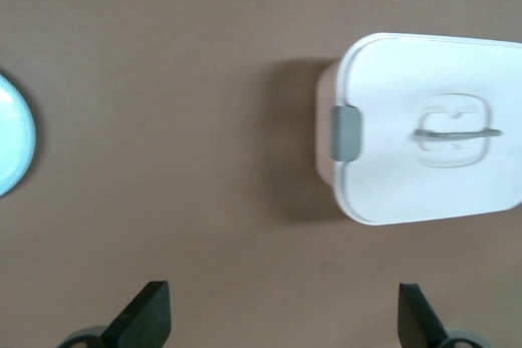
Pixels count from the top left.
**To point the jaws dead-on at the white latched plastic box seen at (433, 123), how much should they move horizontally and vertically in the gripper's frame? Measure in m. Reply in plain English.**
To line the gripper up with the white latched plastic box seen at (433, 123) in its own frame, it should move 0.169 m right and 0.076 m up.

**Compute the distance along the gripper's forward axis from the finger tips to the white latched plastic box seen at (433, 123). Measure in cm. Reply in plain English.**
The white latched plastic box seen at (433, 123) lies ahead of the gripper tips, along the gripper axis, by 34.1 cm.

